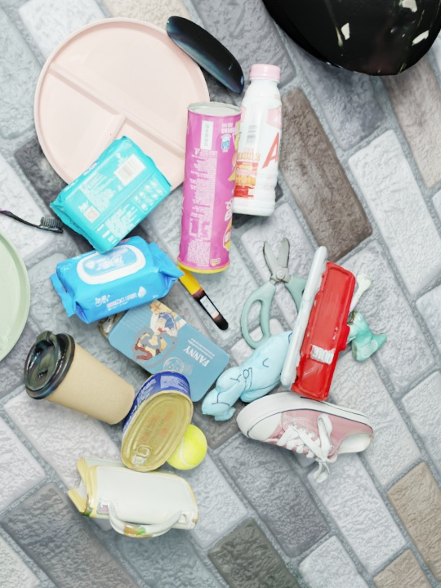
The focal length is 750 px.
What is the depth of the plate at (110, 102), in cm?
95.2
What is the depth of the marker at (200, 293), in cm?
105.9
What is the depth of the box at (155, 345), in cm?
103.0
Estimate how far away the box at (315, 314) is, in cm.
106.9
